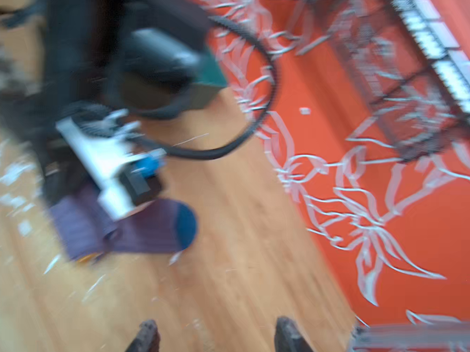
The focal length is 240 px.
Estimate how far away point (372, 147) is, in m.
0.546
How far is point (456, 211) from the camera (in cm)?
48.2
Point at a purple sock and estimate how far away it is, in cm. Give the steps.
Position in the image: (161, 228)
Opposite edges: (54, 224), (193, 213)
Size in pixels = √((193 - 54)² + (224 - 213)²) = 139 px
Real size ≈ 19.6 cm
Distance from the camera = focal length × real size / size in pixels = 240 × 19.6 / 139 = 33.8 cm
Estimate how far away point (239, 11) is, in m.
0.657
